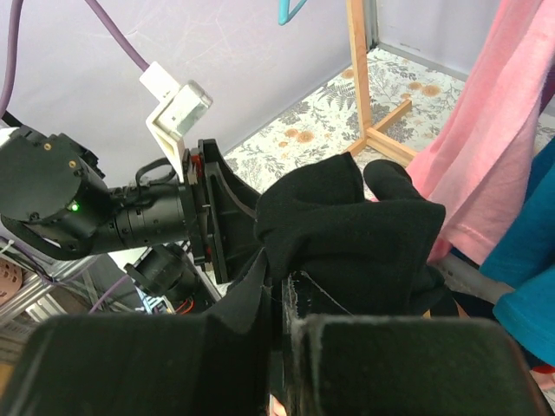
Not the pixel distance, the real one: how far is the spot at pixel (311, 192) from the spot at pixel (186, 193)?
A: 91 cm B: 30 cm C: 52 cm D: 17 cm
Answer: D: 17 cm
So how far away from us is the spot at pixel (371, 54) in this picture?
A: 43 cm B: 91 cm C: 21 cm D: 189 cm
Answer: B: 91 cm
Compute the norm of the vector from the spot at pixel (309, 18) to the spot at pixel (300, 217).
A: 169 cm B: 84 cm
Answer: B: 84 cm
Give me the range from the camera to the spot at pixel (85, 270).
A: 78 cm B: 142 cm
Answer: A: 78 cm
